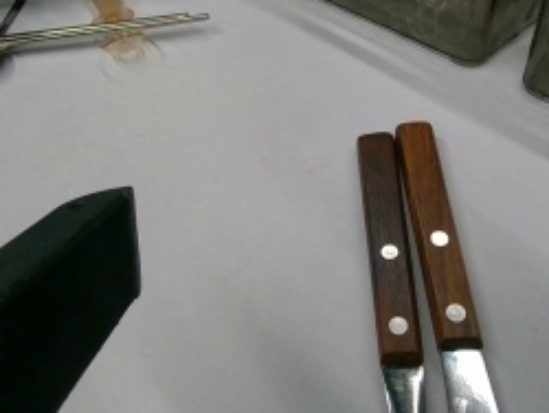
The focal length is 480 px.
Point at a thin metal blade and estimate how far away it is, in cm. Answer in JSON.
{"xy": [471, 400], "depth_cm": 13.2}
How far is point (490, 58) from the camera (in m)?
0.24
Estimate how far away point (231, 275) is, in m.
0.17
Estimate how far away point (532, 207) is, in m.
0.18
